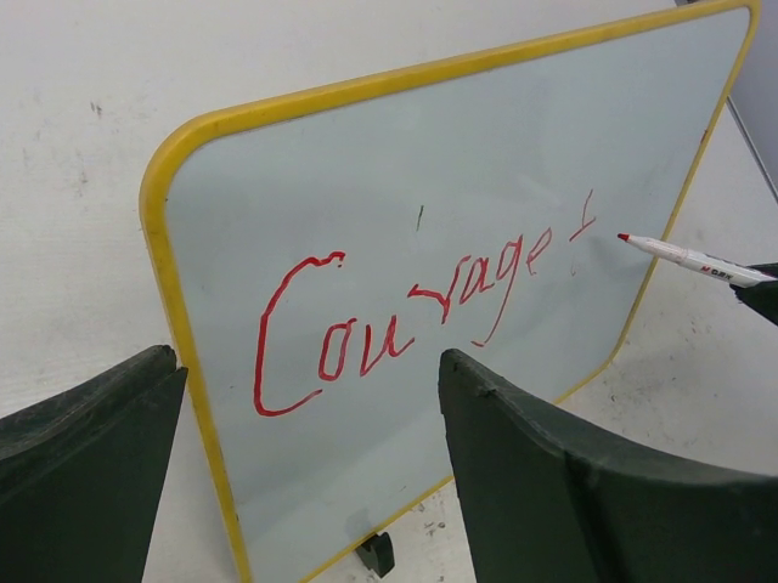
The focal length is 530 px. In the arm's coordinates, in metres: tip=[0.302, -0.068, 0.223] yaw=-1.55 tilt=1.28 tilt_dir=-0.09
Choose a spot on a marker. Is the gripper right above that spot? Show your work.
Marker: at (729, 272)
Spot straight below the gripper: (258, 393)
Gap right in the image ≈ 0.235 m
Gap up in the image ≈ 0.074 m
Image right, in the arm's axes = (cos(yaw), sin(yaw)) = (cos(-1.55), sin(-1.55)) = (0.021, -1.000)
Image up, in the arm's axes = (-sin(yaw), cos(yaw)) = (1.000, 0.021)
Move = gap right · image right + gap up · image up = 0.235 · (0.021, -1.000) + 0.074 · (1.000, 0.021) = (0.079, -0.233) m
New position = tip + move = (0.302, -0.068) + (0.079, -0.233) = (0.381, -0.301) m
Distance to move = √(0.079² + (-0.233)²) = 0.246 m
Lined up (within 0.02 m)? 0.246 ≥ 0.02, so no
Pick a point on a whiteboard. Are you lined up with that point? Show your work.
Whiteboard: at (385, 213)
Spot straight below the gripper: (258, 393)
Gap right in the image ≈ 0.033 m
Gap up in the image ≈ 0.060 m
Image right, in the arm's axes = (cos(yaw), sin(yaw)) = (cos(-1.55), sin(-1.55)) = (0.021, -1.000)
Image up, in the arm's axes = (-sin(yaw), cos(yaw)) = (1.000, 0.021)
Move = gap right · image right + gap up · image up = 0.033 · (0.021, -1.000) + 0.060 · (1.000, 0.021) = (0.061, -0.032) m
New position = tip + move = (0.302, -0.068) + (0.061, -0.032) = (0.363, -0.100) m
Distance to move = √(0.061² + (-0.032)²) = 0.069 m
Lined up (within 0.02 m)? 0.069 ≥ 0.02, so no
